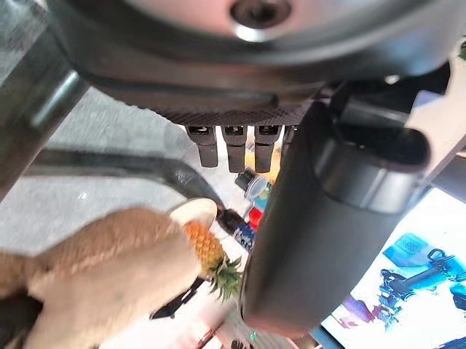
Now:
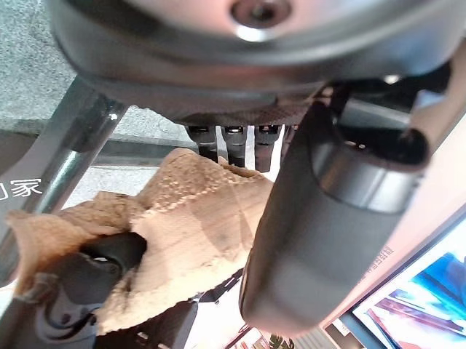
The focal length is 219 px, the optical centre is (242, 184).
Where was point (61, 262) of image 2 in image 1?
out of view
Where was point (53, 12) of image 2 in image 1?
on the gripper
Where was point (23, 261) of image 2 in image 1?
out of view
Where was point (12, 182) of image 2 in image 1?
out of view
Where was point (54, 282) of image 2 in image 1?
out of view
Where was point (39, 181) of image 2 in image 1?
out of view
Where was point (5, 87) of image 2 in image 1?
out of view
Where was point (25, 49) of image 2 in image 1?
out of view
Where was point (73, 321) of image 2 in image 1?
out of view
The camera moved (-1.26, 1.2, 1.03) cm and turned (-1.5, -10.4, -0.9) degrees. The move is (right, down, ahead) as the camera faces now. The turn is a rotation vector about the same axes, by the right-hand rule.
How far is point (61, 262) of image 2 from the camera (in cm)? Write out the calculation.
Same point in image 1: out of view, so can't triangulate
Estimated depth ≈ 11.0 cm
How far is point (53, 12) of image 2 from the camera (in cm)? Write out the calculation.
Same point in image 1: it moves with the camera, so can't triangulate
Estimated depth ≈ 4.4 cm
